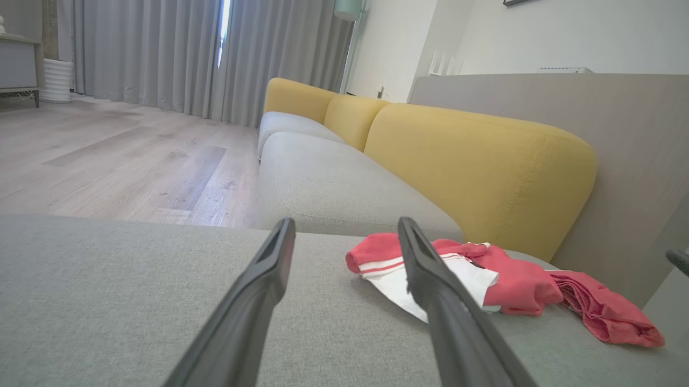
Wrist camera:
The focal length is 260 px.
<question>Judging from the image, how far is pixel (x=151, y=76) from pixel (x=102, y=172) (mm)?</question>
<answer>2377</answer>
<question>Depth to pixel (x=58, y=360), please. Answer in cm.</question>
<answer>16.1</answer>
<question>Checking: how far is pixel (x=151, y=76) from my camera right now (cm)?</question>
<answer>290.2</answer>
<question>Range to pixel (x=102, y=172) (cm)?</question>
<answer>121.9</answer>
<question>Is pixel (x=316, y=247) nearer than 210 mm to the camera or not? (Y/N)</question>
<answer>N</answer>
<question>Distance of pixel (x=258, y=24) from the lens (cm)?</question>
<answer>300.2</answer>
